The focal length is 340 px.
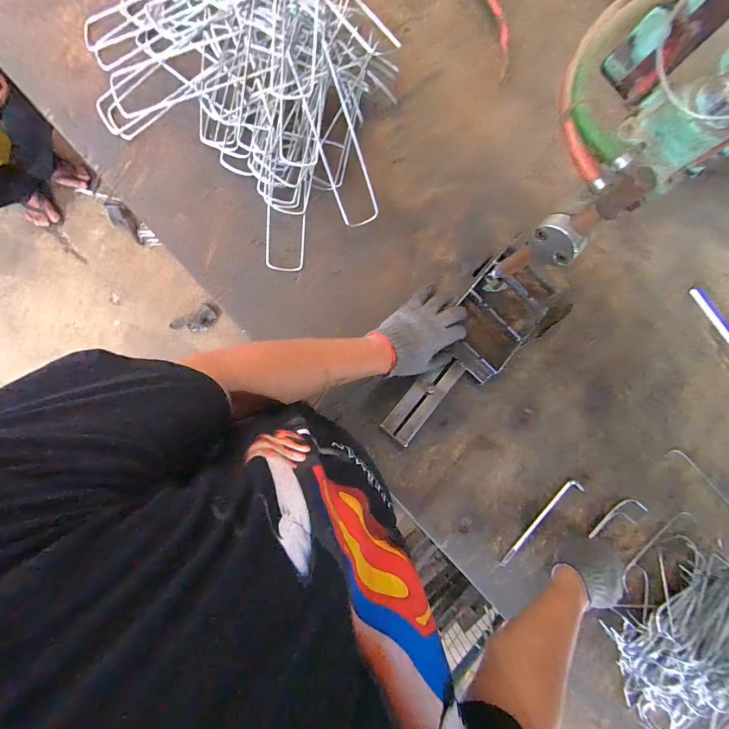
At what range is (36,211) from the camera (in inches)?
49.34

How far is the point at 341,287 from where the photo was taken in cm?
57.9

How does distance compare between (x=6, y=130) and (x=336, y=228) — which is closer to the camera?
(x=336, y=228)

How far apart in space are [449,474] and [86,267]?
1652 mm

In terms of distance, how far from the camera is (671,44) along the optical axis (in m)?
0.575

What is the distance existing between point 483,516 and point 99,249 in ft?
5.516

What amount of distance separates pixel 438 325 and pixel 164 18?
0.631 metres

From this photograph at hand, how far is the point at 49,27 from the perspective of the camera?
0.514 metres

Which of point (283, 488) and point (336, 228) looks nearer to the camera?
point (283, 488)

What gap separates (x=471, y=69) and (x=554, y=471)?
758 mm

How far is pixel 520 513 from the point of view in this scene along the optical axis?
59.5 cm

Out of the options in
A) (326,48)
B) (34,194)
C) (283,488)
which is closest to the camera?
(283,488)

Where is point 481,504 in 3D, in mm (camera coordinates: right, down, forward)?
(204, 244, 583)

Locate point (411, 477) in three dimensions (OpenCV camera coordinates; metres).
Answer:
(0.079, 0.188, 0.559)

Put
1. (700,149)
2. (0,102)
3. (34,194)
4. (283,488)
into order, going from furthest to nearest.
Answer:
(34,194) → (0,102) → (700,149) → (283,488)

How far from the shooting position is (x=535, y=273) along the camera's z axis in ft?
2.003

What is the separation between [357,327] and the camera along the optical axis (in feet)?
1.894

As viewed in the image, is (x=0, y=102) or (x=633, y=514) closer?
(x=633, y=514)

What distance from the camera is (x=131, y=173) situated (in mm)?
535

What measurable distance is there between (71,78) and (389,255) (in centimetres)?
55.9

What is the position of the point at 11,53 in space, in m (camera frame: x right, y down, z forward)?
(-0.534, -0.471, 0.507)

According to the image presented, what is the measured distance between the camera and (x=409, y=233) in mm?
577

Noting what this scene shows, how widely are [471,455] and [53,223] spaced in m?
1.709
